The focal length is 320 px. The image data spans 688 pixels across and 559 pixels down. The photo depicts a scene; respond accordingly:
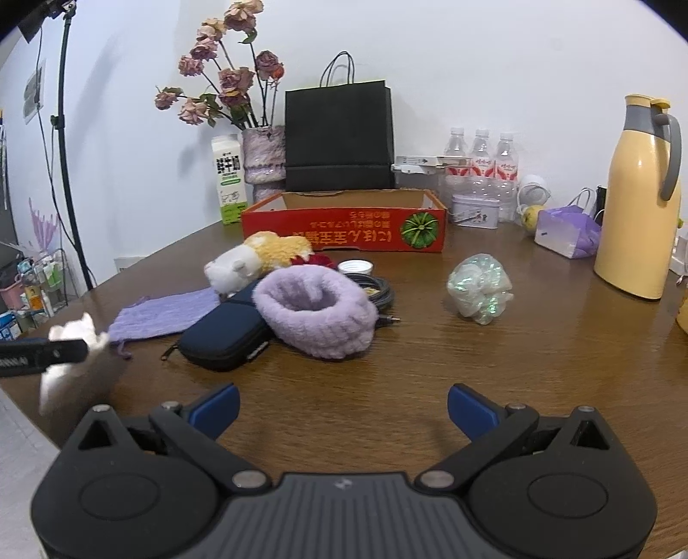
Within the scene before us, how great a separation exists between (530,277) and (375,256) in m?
0.23

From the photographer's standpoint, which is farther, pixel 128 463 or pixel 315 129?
pixel 315 129

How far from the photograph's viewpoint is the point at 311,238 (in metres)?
0.49

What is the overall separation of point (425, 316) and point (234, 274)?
0.21 meters

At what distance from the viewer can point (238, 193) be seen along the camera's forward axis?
73.8 cm

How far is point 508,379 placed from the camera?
22.3 cm

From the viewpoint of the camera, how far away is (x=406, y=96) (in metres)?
0.65

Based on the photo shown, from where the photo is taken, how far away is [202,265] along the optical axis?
19.44 inches

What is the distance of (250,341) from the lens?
25.4cm

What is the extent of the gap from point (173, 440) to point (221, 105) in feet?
2.93

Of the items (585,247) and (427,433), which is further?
(585,247)

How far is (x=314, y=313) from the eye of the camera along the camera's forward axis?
22.6 centimetres

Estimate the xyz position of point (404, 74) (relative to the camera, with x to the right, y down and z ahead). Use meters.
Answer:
(0.146, -0.583, 0.623)

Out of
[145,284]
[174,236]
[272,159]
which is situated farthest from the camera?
[174,236]

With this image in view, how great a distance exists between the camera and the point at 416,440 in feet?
0.60

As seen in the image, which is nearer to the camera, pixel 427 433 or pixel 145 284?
pixel 427 433

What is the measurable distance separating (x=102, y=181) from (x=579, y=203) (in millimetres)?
1724

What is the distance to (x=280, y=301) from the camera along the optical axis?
263mm

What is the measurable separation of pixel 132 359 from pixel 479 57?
35.54 inches

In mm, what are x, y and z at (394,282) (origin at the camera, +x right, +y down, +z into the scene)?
(60, -34, 388)

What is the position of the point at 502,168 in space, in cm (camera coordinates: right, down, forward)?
(36.8, -33.1, 63.0)

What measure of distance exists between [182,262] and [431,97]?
67.6 cm

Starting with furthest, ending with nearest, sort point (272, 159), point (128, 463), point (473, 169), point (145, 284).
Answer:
point (272, 159), point (473, 169), point (145, 284), point (128, 463)
